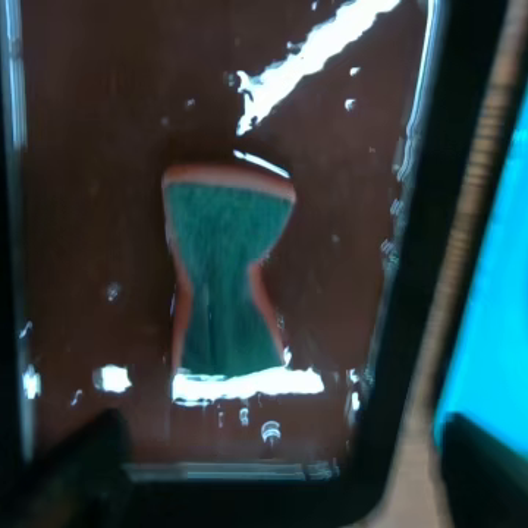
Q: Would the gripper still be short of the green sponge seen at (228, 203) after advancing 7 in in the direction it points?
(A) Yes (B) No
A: (B)
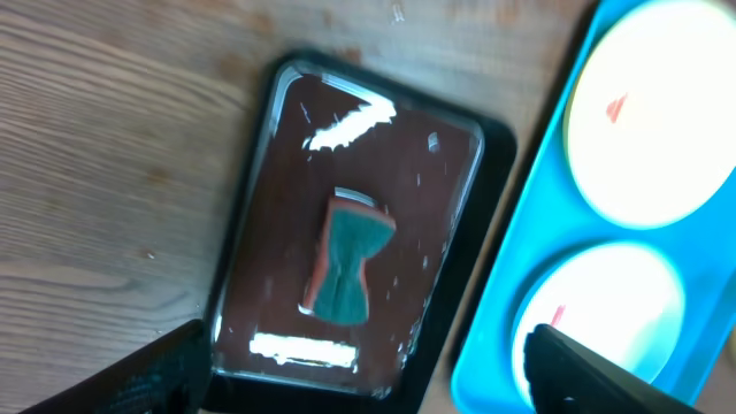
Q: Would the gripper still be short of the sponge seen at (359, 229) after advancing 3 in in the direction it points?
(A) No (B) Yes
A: (B)
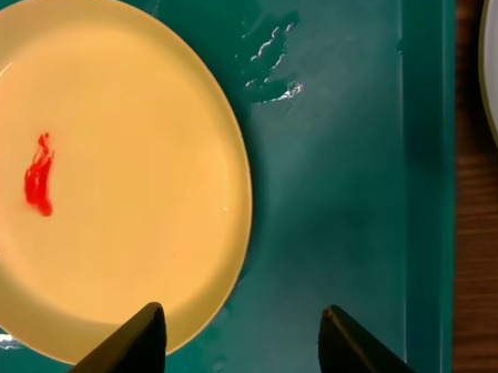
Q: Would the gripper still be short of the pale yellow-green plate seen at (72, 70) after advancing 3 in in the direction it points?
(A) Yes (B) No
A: (A)
